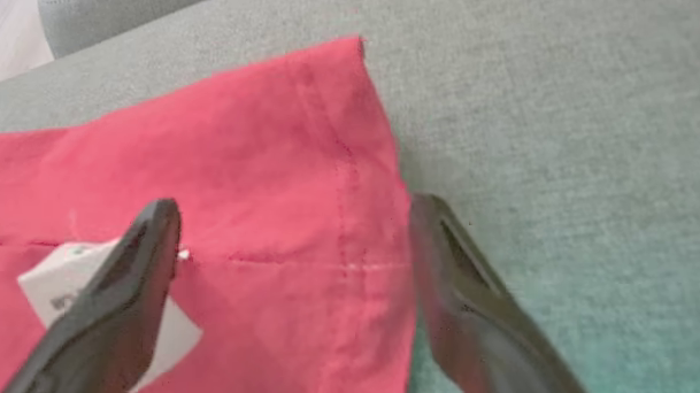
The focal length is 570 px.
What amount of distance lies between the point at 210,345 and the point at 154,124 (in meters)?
0.062

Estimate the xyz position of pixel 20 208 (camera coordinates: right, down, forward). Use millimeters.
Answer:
(-95, 4, 154)

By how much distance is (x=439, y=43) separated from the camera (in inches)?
7.03

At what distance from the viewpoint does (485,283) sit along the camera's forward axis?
0.288ft

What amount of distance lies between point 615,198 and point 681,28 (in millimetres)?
55

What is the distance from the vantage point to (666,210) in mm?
124

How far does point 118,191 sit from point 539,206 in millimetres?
106

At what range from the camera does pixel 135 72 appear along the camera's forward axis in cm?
24.1

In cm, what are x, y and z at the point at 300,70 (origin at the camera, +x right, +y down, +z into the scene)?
(-1.1, -2.8, 12.2)

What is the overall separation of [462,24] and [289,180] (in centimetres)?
8.7

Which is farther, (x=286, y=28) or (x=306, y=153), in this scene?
(x=286, y=28)

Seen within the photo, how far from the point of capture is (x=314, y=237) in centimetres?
12.2

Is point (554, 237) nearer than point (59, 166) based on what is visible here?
Yes

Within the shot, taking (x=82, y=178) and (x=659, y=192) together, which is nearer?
(x=659, y=192)

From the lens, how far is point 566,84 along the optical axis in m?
0.152

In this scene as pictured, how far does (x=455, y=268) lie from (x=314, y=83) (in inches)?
2.11

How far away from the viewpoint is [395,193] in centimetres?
12.3

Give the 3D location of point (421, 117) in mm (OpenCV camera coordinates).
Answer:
(20, -22, 161)

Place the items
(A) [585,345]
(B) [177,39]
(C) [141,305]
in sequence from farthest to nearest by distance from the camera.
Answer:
(B) [177,39]
(A) [585,345]
(C) [141,305]

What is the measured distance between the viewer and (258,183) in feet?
0.431

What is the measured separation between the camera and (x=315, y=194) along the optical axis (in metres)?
0.125

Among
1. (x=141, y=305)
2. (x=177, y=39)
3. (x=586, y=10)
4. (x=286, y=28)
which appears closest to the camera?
(x=141, y=305)
